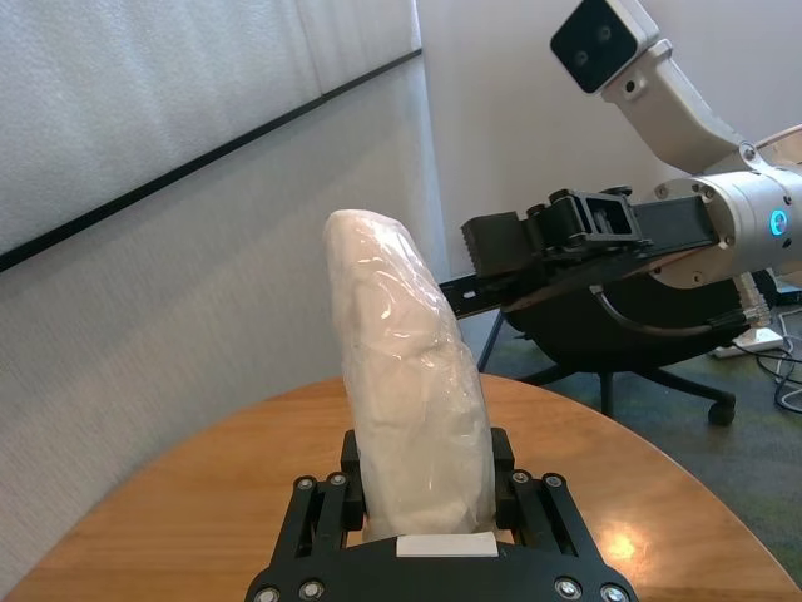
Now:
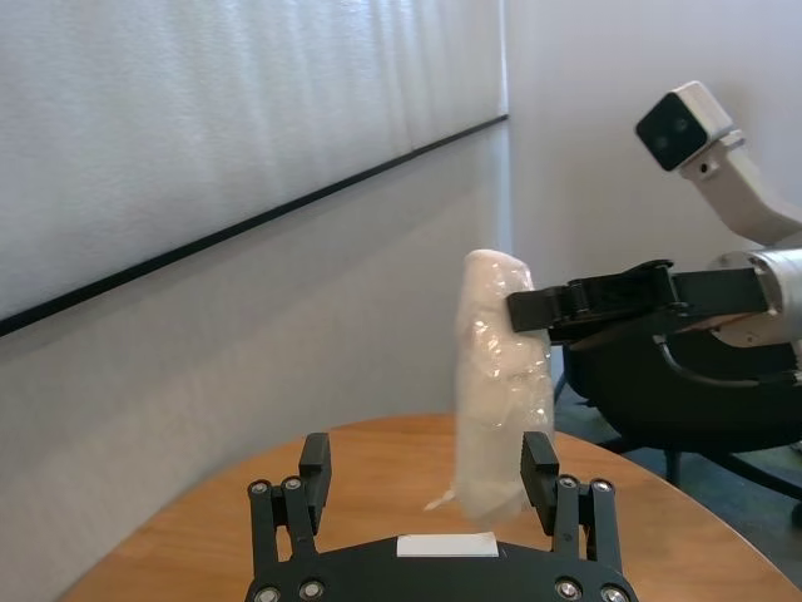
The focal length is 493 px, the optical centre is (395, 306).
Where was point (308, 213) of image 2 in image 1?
[212, 174]
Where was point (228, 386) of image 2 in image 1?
[147, 371]
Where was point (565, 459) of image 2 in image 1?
[499, 404]
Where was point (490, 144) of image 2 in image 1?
[406, 82]
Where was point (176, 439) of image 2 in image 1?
[93, 436]
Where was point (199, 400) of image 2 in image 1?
[115, 391]
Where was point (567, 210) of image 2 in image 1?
[490, 146]
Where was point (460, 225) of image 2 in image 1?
[383, 171]
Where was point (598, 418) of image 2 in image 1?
[535, 349]
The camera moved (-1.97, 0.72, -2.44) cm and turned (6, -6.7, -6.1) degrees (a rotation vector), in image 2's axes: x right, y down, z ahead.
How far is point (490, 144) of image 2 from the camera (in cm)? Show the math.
Same point in image 1: (406, 82)
Lens distortion: small
With the camera's turn undone = (406, 82) rotated by (-6, 6.7, 6.1) degrees = (483, 145)
Shift in x = 483 - 490 = -7 px, too small to triangulate
Depth by eye: about 112.4 cm
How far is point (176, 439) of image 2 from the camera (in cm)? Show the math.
Same point in image 1: (93, 436)
Lens distortion: small
With the camera's turn undone = (93, 436) rotated by (-6, 6.7, 6.1) degrees = (146, 453)
Shift in x = 146 - 176 = -30 px
Pixels from centre = 146 - 395 = -249 px
Depth = (focal length * move right - pixels from centre * move ahead) / shift = (493 * (-1.97) - (-249) * (-2.44)) / (-30) = (-971.21 - 607.56) / (-30) = -1578.77 / (-30) = 52.6 cm
